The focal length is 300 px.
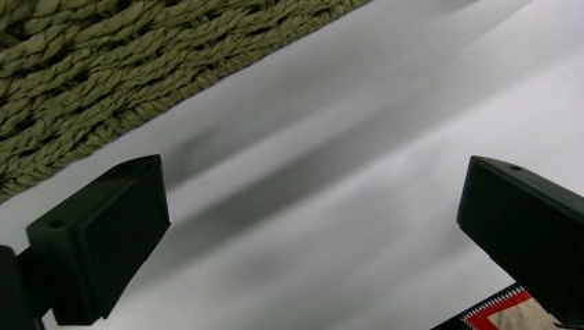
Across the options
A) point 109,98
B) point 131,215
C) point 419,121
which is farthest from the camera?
point 419,121

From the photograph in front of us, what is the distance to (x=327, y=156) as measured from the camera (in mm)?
122

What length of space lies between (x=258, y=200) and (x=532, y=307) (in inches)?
4.13

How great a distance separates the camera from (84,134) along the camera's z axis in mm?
111

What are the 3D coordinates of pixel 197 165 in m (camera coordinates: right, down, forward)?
(-0.039, 0.000, 0.123)

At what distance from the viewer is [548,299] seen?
0.212 ft

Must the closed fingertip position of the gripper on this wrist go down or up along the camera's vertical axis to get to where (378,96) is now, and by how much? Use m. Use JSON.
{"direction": "up", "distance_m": 0.031}

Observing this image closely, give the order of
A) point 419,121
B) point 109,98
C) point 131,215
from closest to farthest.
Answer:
point 131,215
point 109,98
point 419,121

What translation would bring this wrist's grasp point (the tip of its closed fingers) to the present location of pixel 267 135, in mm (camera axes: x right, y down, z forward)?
(-20, -14, 12)

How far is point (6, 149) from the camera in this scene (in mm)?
97

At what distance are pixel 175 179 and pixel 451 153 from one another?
113mm

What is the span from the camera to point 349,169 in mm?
122

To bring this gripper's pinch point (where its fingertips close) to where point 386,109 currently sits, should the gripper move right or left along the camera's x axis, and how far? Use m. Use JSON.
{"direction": "right", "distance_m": 0.029}

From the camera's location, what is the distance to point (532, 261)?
0.068m

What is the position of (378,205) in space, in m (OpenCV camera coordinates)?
(0.034, 0.016, 0.120)

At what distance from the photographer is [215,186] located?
0.400 ft

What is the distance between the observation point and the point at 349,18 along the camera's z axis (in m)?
0.128

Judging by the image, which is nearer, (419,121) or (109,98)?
(109,98)

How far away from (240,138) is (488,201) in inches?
3.49

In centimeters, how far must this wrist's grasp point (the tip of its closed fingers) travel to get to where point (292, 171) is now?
1.4

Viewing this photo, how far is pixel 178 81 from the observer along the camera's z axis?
4.38 inches

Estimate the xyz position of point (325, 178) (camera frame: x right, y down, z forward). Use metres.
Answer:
(0.014, 0.005, 0.122)

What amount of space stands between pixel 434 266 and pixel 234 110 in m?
0.102

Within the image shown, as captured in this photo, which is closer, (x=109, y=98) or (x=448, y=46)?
(x=109, y=98)

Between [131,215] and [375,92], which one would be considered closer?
[131,215]

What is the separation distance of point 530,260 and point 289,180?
0.079 m

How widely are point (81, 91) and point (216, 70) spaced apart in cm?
4.6
